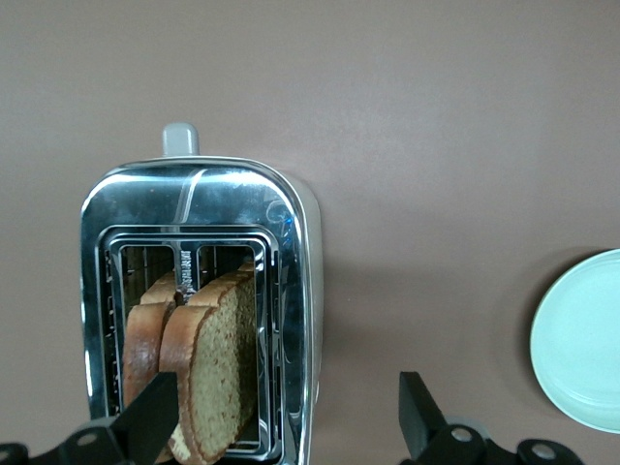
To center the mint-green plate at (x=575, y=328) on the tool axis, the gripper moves 29.4 cm to the right and 5.8 cm down.
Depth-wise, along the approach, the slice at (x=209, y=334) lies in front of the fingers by 5.4 cm.
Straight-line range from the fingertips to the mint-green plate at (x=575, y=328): 38.0 cm.
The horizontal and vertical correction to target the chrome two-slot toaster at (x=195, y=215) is 6.3 cm to the left and 6.9 cm up.
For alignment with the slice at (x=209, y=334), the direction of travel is left.
